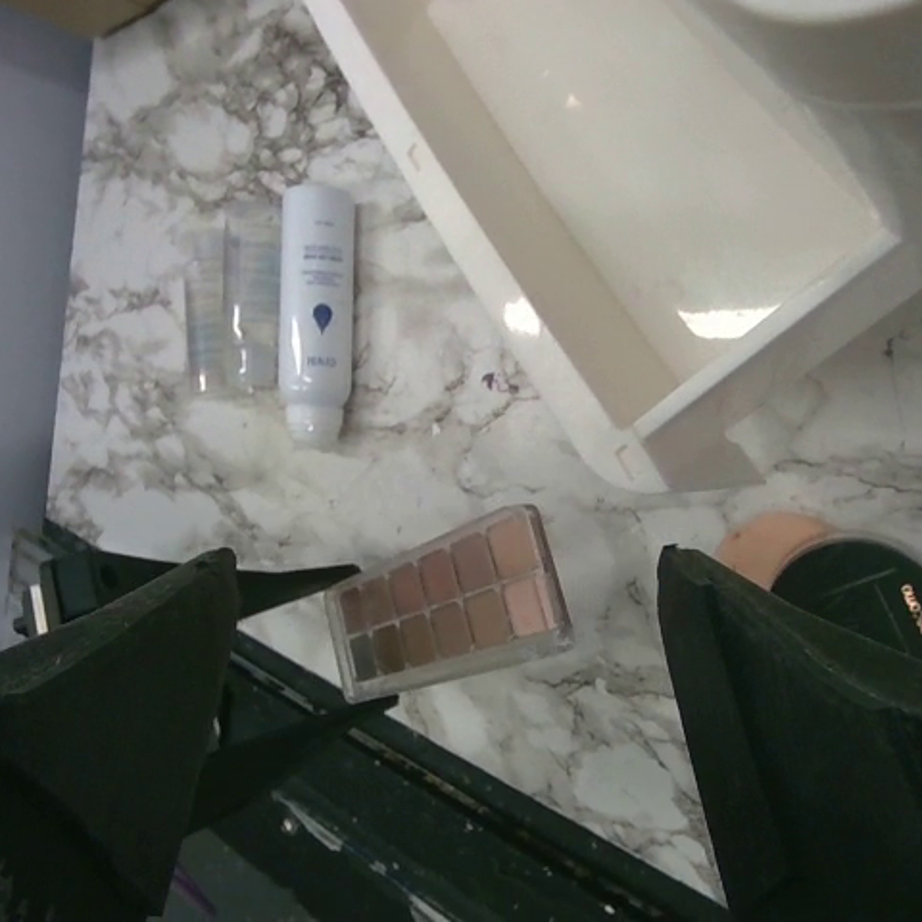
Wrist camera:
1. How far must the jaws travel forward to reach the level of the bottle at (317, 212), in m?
Approximately 0.318 m.
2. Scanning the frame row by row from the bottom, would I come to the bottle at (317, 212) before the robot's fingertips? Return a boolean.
False.
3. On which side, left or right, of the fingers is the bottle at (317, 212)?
Going by the photo, left.
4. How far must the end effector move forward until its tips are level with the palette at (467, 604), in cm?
6.1 cm more.
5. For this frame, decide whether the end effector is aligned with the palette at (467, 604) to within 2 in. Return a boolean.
false
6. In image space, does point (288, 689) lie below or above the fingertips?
In the picture, point (288, 689) is below the fingertips.
